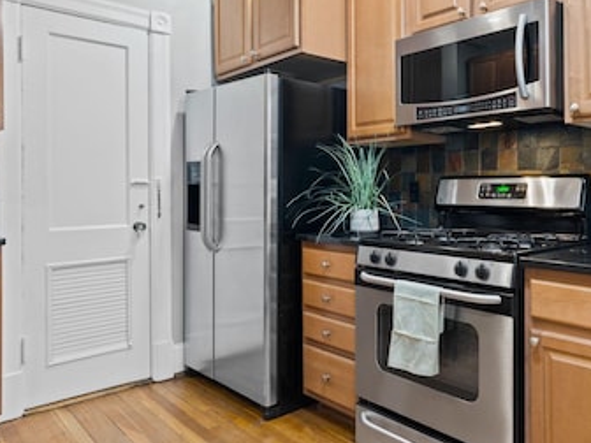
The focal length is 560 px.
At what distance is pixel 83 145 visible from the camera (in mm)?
3158

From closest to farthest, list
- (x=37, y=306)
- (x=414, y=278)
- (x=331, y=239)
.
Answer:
(x=414, y=278)
(x=331, y=239)
(x=37, y=306)

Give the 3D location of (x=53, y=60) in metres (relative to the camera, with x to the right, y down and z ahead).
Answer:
(-1.24, -0.85, 3.05)

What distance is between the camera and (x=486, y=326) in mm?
1832

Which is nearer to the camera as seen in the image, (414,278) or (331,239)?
(414,278)

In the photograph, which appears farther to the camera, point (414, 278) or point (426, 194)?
point (426, 194)

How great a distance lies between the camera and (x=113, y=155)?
325 centimetres

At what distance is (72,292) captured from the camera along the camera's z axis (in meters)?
3.19

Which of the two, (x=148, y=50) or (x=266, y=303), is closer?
(x=266, y=303)

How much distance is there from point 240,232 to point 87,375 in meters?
1.18

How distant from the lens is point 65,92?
3097mm

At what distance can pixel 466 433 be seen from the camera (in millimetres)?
1923

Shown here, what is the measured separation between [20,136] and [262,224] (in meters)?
1.29

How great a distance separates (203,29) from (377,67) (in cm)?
141

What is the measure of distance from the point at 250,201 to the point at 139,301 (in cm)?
104

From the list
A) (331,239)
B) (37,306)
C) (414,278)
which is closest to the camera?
(414,278)

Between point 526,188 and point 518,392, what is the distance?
0.90 m

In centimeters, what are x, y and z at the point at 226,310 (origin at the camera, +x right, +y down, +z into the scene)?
(-35, 47, 309)

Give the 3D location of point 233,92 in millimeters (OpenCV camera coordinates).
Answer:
(-313, -681, 2938)

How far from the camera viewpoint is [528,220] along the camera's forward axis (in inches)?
91.5

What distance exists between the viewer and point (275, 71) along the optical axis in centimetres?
322

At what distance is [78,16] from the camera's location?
310 cm

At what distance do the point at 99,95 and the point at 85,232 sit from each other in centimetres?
75
